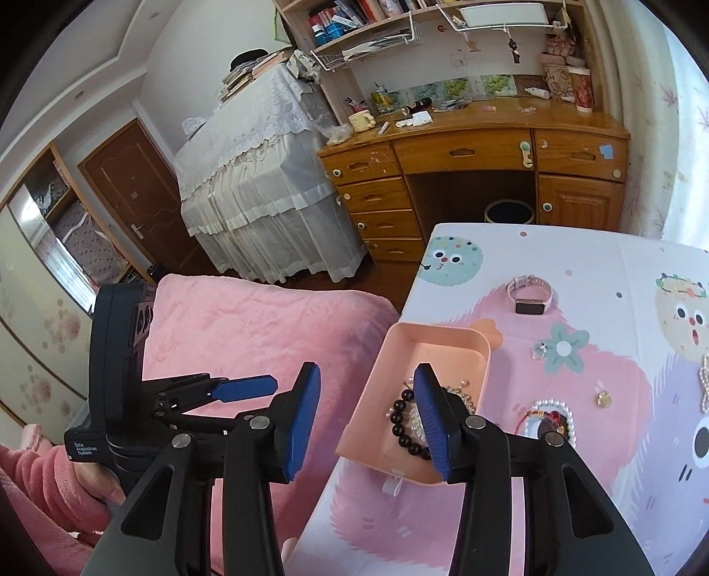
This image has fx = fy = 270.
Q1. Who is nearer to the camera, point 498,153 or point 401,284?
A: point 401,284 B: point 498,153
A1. B

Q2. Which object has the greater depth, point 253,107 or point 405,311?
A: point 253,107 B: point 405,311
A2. A

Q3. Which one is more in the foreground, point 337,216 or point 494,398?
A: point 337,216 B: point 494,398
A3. B

